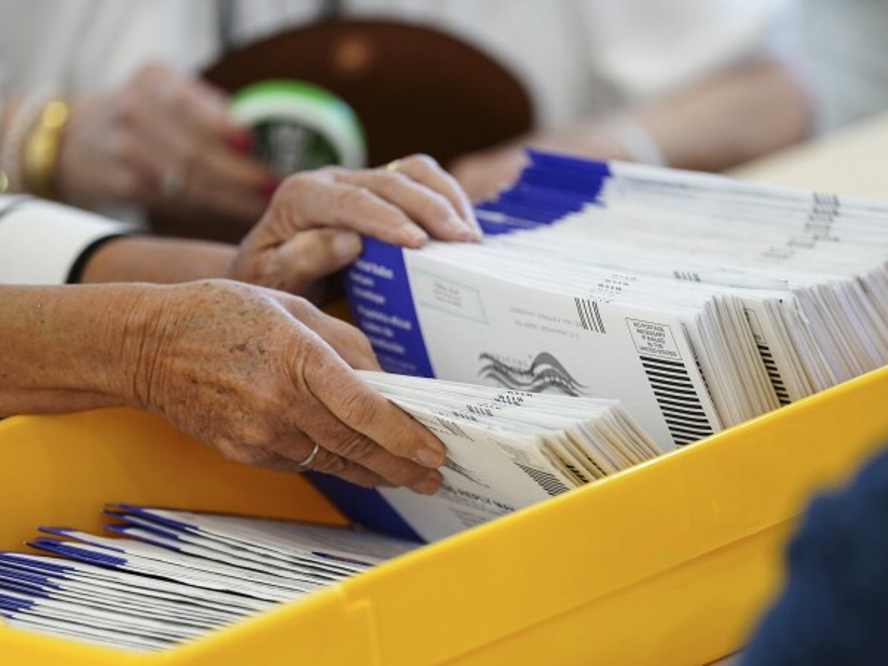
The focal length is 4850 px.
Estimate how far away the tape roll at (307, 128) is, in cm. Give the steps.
Edges: (231, 116), (357, 116)
True size ≈ 7.1 cm
Size in pixels = 357 − 231 = 126 px
Distance from the camera = focal length × true size / size in pixels = 4850 × 7.1 / 126 = 273.3 cm
